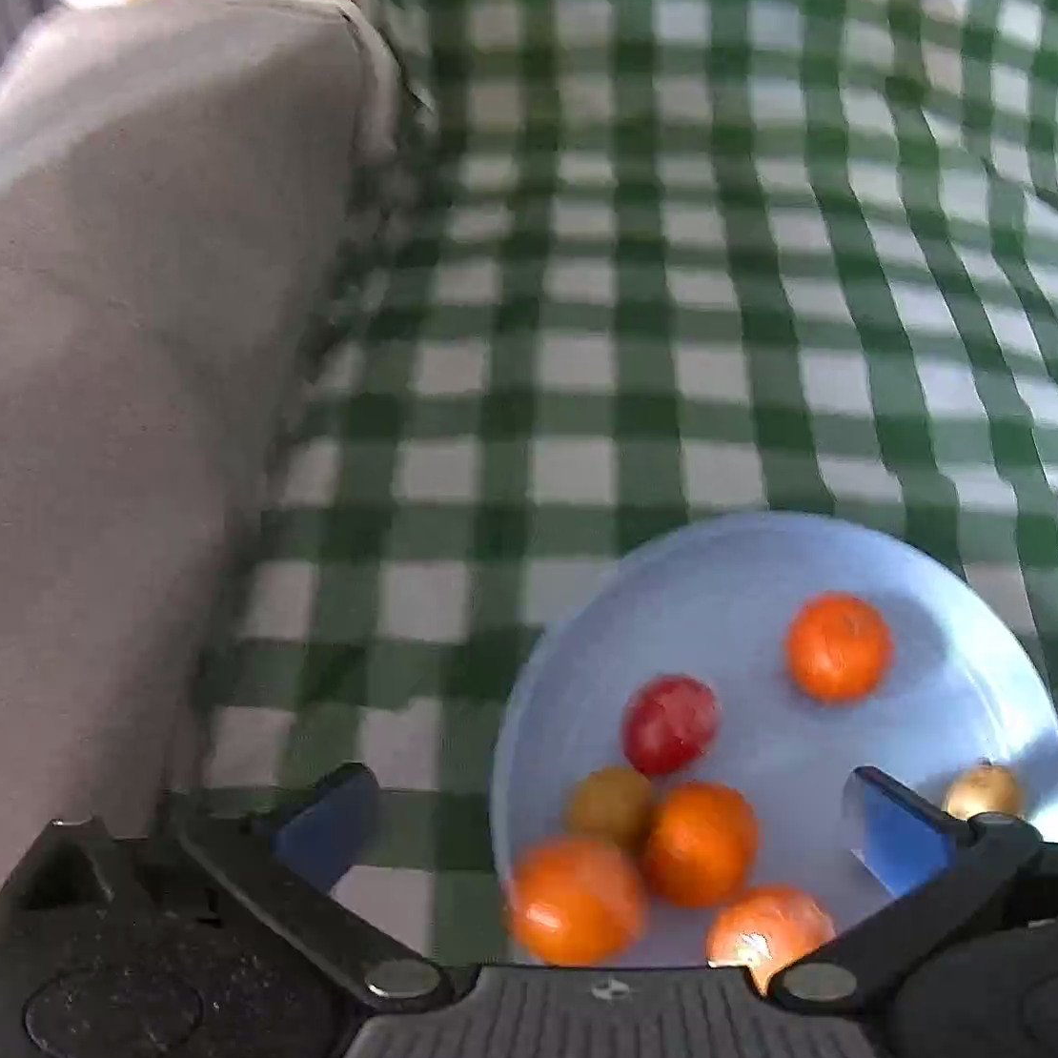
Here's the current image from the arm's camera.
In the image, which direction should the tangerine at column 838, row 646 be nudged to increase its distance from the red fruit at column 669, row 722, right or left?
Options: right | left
right
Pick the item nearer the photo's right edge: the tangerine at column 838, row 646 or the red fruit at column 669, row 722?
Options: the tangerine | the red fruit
the tangerine
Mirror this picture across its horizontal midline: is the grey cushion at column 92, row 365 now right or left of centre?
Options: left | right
left
